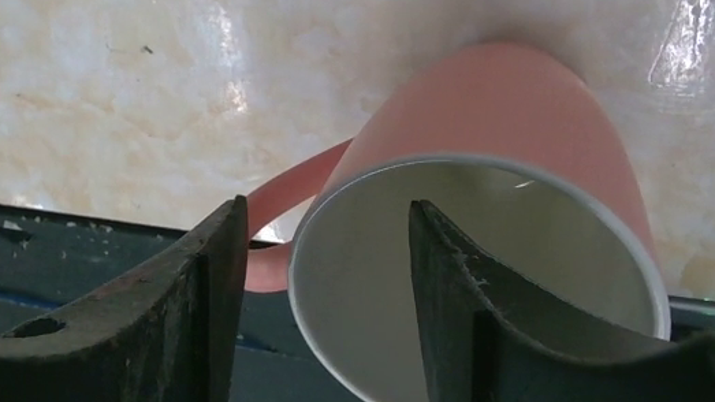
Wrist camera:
After applying np.flipud to the image, which would appear higher, the handle at (290, 197) or the mug at (502, 122)? the handle
To put a marker next to the mug at (502, 122) on the side farthest from the handle at (290, 197), should it go on the right or left of the mug at (502, 122) in the photo? right
If you walked around to the far side and faced the camera, would the mug at (502, 122) be on your left or right relative to the handle at (290, 197)? left
Rejecting the object shown lower in the frame, which of the handle at (290, 197) or the mug at (502, 122) would be chosen? the mug
